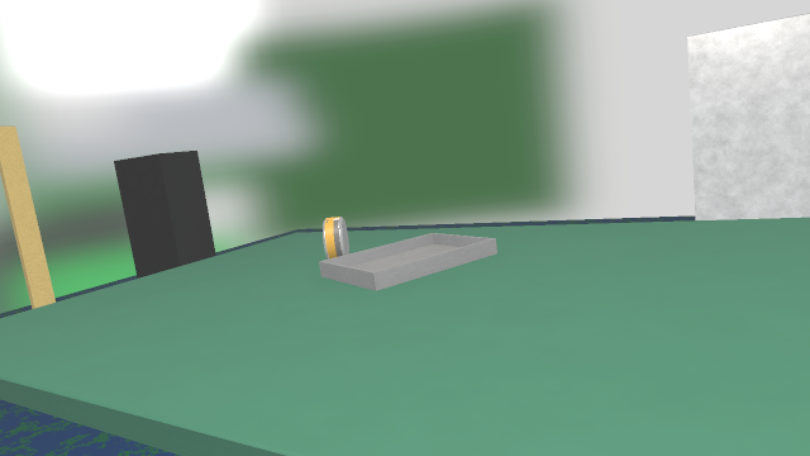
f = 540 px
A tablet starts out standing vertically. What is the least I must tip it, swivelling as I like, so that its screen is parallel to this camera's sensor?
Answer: 9 degrees
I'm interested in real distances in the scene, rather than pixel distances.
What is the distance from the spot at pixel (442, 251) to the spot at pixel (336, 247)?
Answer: 0.188 m
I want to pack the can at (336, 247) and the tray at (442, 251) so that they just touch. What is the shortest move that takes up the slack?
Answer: 0.029 m
